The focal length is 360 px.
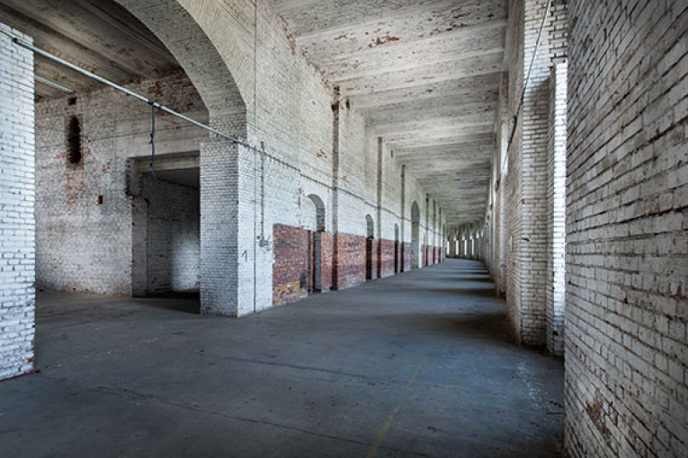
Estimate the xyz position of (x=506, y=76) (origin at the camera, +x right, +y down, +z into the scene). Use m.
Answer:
(4.68, -4.39, 10.22)

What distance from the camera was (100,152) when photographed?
9.57 meters

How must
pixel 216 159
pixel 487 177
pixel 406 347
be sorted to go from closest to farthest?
1. pixel 406 347
2. pixel 216 159
3. pixel 487 177

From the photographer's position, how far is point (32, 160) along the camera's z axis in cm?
406

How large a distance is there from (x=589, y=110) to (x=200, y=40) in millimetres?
6152

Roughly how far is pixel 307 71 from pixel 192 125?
136 inches

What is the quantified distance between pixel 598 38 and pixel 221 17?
20.5 feet

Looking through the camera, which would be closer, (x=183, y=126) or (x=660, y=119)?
(x=660, y=119)

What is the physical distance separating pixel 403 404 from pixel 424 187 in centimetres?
2390

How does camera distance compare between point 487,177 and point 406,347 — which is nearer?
point 406,347

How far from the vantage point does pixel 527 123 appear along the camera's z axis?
5074 mm

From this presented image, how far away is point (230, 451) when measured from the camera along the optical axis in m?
2.46

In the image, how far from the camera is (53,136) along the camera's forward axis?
10117 mm

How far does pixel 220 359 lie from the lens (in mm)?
4402

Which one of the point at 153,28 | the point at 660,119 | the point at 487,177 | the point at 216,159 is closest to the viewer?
the point at 660,119

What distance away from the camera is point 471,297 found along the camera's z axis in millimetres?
9727

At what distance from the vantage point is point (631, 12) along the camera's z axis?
1693mm

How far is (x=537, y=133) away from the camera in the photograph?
5.06 metres

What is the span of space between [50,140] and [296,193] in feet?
24.4

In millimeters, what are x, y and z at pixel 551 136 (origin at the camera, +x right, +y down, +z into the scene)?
(2781, -1246, 4754)

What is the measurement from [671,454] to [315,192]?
30.6ft

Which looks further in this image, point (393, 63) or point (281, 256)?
point (393, 63)

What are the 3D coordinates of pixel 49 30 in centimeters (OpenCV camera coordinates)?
(-601, -406, 724)
